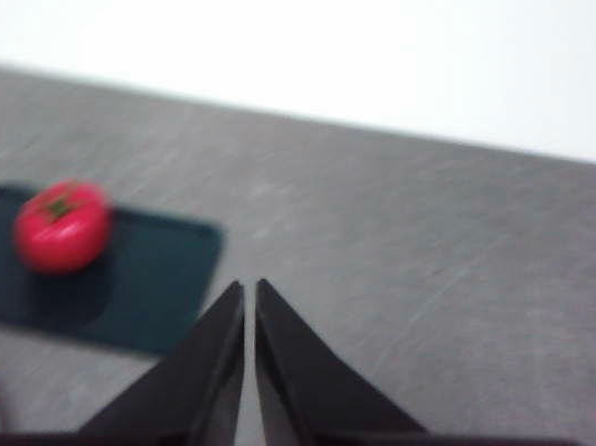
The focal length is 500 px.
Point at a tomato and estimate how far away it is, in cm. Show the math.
Location: (60, 233)
Edges: (62, 182), (62, 273)
Apparent span = 273 − 182 = 91 px
Real span ≈ 8.5 cm
Distance = focal length × real span / apparent span = 500 × 8.5 / 91 = 46.7 cm
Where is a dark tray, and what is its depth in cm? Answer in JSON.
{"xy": [138, 300], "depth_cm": 44.9}
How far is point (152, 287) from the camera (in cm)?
46.3
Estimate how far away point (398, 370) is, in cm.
41.9
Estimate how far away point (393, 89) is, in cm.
73.0
